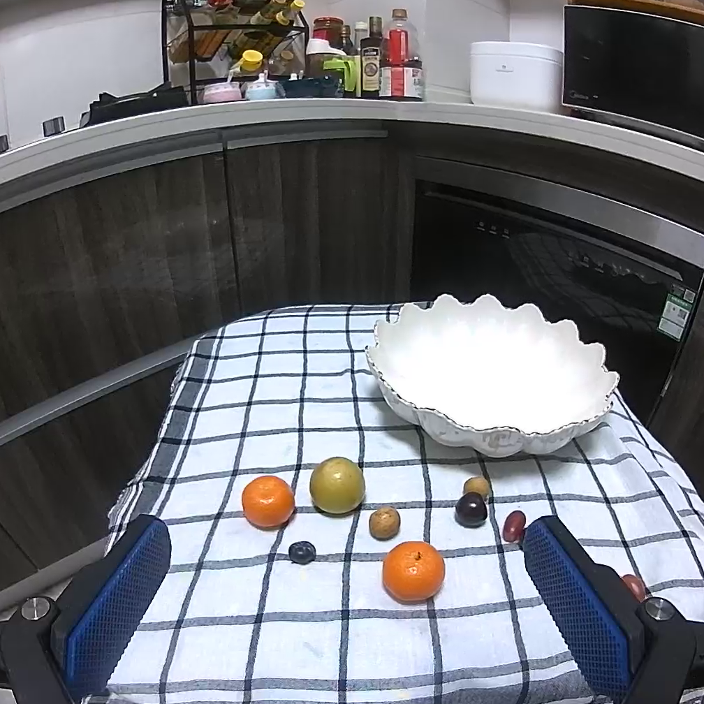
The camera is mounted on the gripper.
How wide is the green-yellow fruit @ (336, 485), so I know how far to open the claw? A rough figure will do. Don't use digits. -> Five centimetres
The checked cloth @ (283, 648) or the green-yellow fruit @ (336, 485), which one's closer? -> The checked cloth
